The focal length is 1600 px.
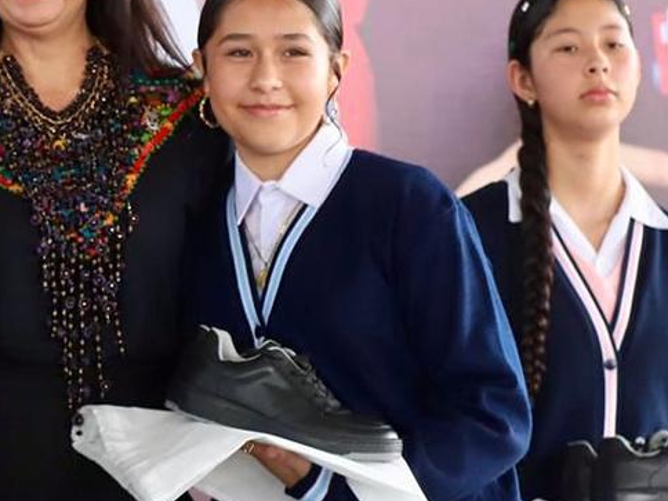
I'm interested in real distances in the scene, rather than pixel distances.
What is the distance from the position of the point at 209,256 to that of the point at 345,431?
1.46ft

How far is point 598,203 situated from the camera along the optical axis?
3160 mm

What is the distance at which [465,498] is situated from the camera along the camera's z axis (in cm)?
238

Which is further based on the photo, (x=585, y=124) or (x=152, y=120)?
(x=585, y=124)

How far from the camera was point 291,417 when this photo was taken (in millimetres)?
2172

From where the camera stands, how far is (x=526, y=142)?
3.21 metres

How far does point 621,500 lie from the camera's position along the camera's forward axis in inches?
110

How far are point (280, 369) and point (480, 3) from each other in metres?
1.88

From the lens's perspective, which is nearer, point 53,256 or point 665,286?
point 53,256

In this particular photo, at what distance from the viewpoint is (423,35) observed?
12.5ft

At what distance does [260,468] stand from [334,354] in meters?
0.20

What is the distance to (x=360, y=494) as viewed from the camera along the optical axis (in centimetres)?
219

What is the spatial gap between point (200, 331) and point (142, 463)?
209 millimetres

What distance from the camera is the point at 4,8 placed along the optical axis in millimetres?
2536

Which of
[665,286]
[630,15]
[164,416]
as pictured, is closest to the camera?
[164,416]

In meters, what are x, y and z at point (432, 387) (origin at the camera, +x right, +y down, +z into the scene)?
(0.14, 0.20, 2.33)

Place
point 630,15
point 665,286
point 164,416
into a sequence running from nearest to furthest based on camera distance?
1. point 164,416
2. point 665,286
3. point 630,15

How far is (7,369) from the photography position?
7.92 ft

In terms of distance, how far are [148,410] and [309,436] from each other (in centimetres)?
27

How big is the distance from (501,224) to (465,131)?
2.71ft

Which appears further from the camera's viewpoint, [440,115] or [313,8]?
[440,115]

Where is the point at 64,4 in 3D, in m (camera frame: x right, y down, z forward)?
(-0.43, -0.39, 2.55)

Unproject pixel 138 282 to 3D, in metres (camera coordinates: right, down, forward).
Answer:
(-0.30, 0.05, 2.46)
